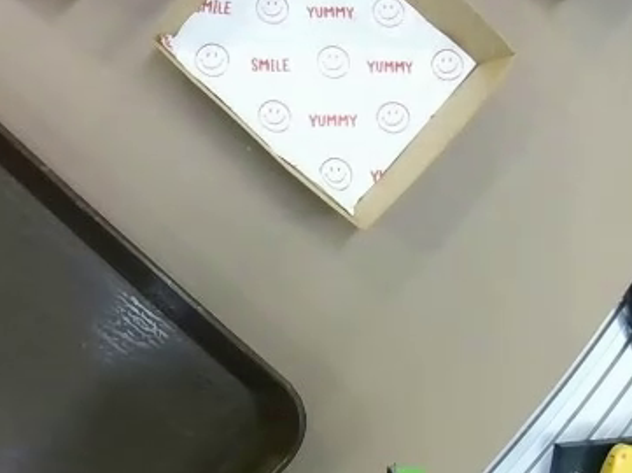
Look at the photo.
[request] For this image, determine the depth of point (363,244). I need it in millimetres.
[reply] 336 mm
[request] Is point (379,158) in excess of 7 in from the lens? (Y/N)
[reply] Y
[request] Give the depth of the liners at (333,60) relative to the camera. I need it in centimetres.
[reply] 33.5 cm
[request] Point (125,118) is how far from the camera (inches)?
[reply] 12.5 in
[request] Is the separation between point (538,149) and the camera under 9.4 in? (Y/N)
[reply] N
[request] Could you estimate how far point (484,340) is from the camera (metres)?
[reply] 0.347 m
